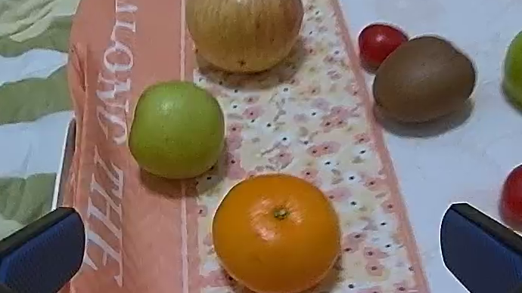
Operator: If you extend the line from the red tomato near (383, 45) through the brownish apple near (244, 20) beyond the brownish apple near (244, 20), does it keep heading left or right horizontally?
Robot: left
Operator: If the photo were rotated 90 degrees clockwise, would the kiwi near (424, 79) appear above or below the brownish apple near (244, 20)?
Robot: below
Operator: Cutting away the image from the bottom up, is the red tomato near (383, 45) gone before the large orange near (277, 234)?
Robot: no
Operator: Wiping the photo from its left edge toward its right edge, which gets reached sooner, the green apple near (176, 130) or the red tomato near (383, 45)?
Robot: the green apple
Operator: If the photo were cut along a vertical line running between the kiwi near (424, 79) and the large orange near (277, 234), which piece would hold the large orange near (277, 234), the right or left one?
Robot: left
Operator: To check whether a tray fits between them, you run a ruler from the green apple near (176, 130) toward the large orange near (277, 234). Which way in the picture does it point, right or left?
Robot: right
